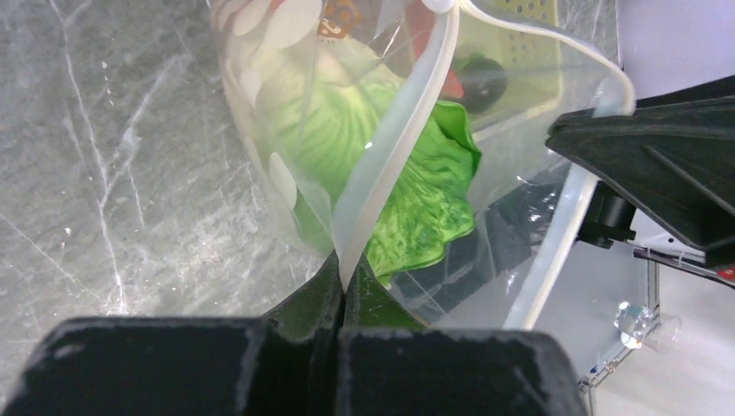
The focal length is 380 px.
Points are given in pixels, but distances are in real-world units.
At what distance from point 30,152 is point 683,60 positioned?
871 mm

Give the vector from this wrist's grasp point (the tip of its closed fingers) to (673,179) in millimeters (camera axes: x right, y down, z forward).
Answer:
(133, -30, 4)

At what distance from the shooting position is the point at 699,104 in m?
0.137

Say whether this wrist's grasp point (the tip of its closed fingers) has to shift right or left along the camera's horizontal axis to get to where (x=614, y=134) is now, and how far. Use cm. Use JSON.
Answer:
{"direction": "right", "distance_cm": 10.6}

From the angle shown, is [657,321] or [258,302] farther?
[657,321]

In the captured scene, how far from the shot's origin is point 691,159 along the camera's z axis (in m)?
0.143

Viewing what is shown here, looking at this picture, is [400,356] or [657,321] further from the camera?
[657,321]

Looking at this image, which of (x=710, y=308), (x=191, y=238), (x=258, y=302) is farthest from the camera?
(x=710, y=308)

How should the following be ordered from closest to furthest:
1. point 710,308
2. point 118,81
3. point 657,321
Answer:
1. point 118,81
2. point 657,321
3. point 710,308

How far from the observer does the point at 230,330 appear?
34mm

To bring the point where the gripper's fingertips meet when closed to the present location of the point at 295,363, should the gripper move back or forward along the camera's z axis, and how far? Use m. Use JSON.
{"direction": "back", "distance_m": 0.104}

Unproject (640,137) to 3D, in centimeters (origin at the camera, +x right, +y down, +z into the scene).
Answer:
(10.9, -2.9, 14.7)

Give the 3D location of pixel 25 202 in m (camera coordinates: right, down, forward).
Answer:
(-0.279, -0.007, 0.302)

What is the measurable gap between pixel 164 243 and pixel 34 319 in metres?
0.119

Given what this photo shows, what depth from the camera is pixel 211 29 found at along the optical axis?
1.099ft

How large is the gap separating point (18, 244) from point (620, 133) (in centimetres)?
42.4

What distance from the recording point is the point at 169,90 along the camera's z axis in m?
0.333

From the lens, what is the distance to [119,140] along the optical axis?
0.323 metres

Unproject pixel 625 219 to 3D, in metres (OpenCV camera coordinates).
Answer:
(0.326, 0.012, 0.467)

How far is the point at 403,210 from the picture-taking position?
0.663 feet

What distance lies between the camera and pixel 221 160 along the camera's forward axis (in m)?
0.366

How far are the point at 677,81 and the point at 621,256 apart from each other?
345 millimetres

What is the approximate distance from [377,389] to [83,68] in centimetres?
37.9

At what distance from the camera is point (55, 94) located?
29.6cm

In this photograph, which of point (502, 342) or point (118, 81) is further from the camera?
point (118, 81)

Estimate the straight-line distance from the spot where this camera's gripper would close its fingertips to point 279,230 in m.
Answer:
0.274

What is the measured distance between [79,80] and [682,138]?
39.7 cm
